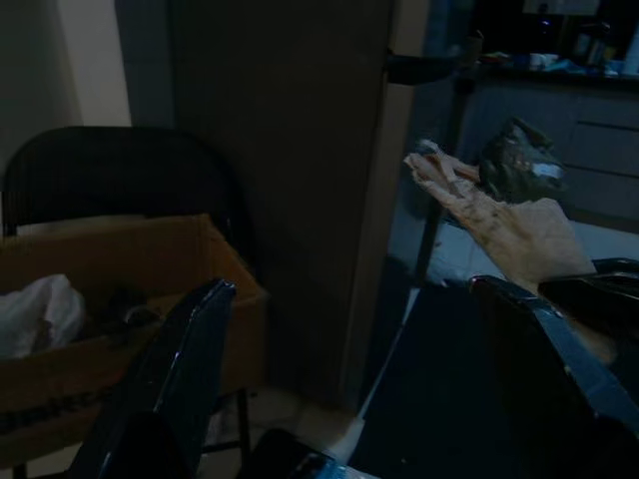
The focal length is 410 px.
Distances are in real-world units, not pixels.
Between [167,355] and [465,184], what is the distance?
226 mm

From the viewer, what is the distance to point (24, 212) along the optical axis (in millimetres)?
699

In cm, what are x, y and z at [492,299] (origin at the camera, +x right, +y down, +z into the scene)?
(3.8, 1.4, 9.2)

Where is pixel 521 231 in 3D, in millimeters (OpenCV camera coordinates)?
(115, -3, 237)

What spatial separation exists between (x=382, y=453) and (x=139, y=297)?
0.64 meters

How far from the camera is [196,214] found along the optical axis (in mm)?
790

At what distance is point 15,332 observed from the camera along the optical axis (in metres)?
0.58

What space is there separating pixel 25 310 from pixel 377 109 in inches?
24.71

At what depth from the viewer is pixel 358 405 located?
101.1 cm

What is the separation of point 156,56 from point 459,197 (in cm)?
76.2

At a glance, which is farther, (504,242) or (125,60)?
(125,60)

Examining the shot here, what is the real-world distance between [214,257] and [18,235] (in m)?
0.32

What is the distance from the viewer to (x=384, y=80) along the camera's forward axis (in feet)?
2.17

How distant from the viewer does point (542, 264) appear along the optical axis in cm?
23.1

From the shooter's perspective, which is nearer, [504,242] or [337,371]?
[504,242]

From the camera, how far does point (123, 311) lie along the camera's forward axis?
68.6cm

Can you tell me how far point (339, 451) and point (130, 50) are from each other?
950mm

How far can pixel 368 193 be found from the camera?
74.9cm

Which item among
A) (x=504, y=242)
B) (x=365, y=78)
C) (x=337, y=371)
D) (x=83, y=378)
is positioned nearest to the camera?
(x=504, y=242)

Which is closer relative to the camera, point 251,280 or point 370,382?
point 251,280

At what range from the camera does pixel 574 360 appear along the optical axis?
0.07 m

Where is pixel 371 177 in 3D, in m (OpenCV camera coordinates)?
(0.085, -0.107, 0.736)

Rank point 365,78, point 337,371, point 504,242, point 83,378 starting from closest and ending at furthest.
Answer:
point 504,242, point 83,378, point 365,78, point 337,371
